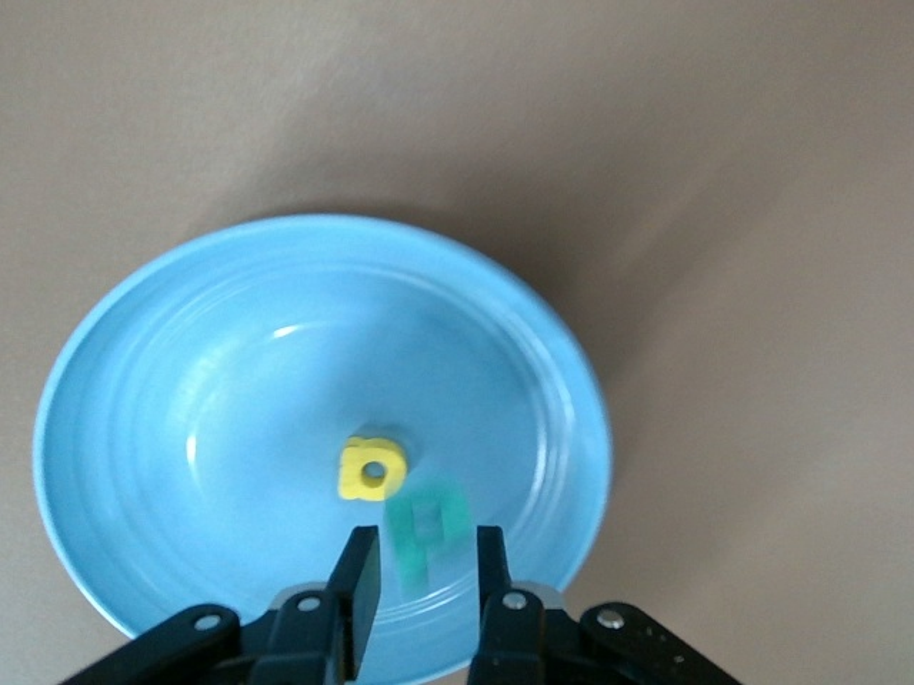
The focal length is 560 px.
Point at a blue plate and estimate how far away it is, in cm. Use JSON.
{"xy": [207, 396], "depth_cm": 19.7}
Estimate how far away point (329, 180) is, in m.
0.18
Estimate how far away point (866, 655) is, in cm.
29.6
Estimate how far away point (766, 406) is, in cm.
23.2
